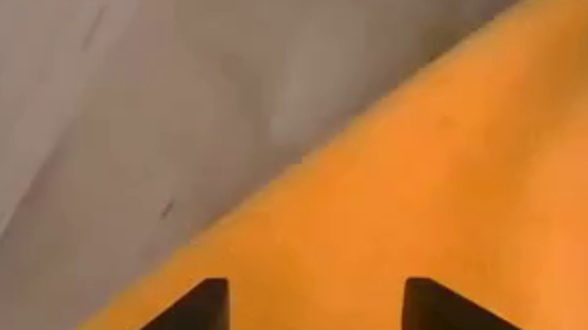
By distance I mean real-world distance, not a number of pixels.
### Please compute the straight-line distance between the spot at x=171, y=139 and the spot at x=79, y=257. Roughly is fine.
~4 cm

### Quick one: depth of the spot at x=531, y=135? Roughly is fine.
~19 cm

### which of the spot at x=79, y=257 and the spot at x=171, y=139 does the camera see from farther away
The spot at x=171, y=139

